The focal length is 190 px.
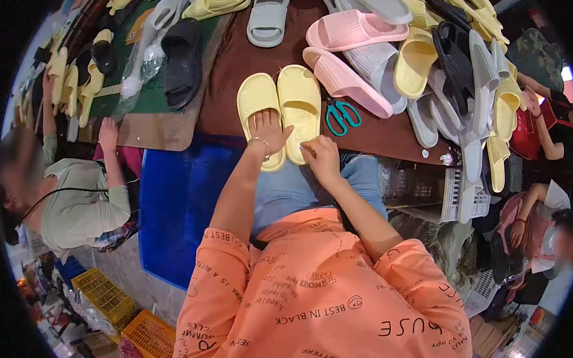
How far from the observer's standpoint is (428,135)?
0.443 metres

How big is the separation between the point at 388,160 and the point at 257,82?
78.2 centimetres

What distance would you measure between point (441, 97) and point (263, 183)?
0.536 meters

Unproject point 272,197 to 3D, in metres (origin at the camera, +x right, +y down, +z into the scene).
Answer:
(-0.033, 0.044, 0.456)

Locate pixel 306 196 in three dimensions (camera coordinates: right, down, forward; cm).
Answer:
(5.0, 4.5, 48.2)

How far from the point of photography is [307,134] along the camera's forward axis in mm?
462

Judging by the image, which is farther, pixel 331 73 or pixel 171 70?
pixel 171 70

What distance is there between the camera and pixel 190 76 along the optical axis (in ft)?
1.387

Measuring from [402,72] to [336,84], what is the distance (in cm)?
18.4

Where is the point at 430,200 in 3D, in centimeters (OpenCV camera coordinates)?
(87.9, 13.3, 93.7)

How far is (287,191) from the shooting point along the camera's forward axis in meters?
0.469

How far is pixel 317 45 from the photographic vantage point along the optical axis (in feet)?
1.186

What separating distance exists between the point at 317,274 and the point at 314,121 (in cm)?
34.3

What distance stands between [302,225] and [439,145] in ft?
1.612

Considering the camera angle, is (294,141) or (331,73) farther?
(294,141)

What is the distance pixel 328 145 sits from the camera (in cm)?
42.0

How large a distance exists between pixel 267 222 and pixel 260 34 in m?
0.501

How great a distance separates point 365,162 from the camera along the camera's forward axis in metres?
0.547

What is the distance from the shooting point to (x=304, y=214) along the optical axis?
419 mm

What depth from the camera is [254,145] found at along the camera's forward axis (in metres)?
0.372
